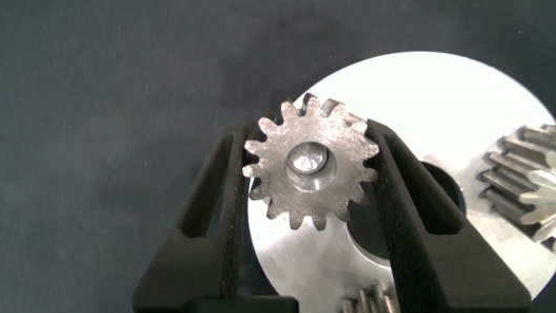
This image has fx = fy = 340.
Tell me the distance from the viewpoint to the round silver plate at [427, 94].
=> 140 mm
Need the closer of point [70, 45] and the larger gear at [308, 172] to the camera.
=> the larger gear at [308, 172]
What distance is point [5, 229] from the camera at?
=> 184 mm
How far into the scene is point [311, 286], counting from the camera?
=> 160 mm
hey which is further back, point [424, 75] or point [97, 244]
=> point [97, 244]
